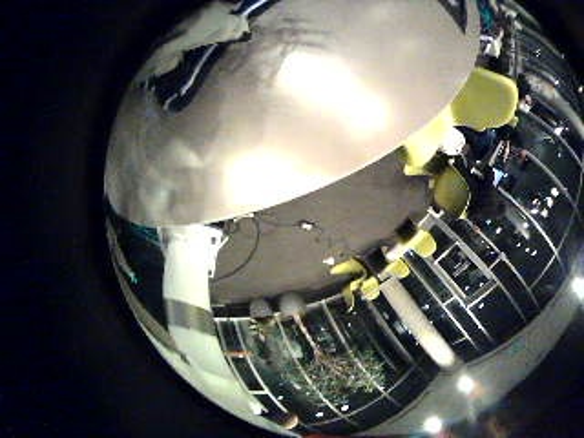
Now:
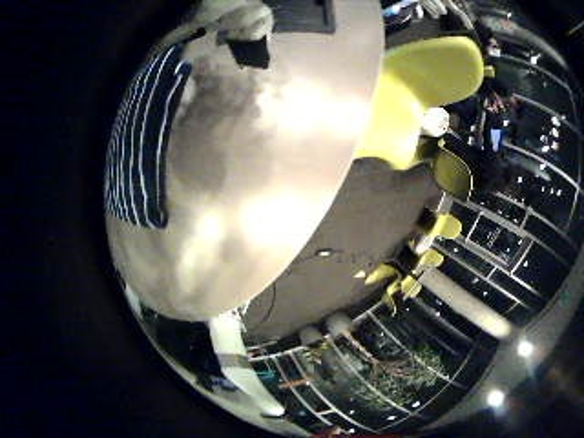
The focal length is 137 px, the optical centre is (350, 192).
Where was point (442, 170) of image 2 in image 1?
[442, 187]
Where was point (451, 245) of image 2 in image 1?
[419, 262]
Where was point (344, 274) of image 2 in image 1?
[315, 255]
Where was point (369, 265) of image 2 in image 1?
[341, 255]
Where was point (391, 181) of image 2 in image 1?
[391, 180]
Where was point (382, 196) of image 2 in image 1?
[379, 190]
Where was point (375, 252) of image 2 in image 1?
[350, 244]
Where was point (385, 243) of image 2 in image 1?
[362, 238]
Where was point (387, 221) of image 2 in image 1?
[374, 217]
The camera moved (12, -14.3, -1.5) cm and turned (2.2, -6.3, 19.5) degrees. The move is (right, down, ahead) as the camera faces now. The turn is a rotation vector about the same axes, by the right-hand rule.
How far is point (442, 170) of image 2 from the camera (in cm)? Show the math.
In image 1: (442, 187)
Lens distortion: too large to triangulate
Depth ≈ 104.2 cm
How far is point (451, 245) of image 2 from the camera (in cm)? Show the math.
In image 1: (419, 262)
Lens distortion: too large to triangulate
Depth ≈ 455.1 cm
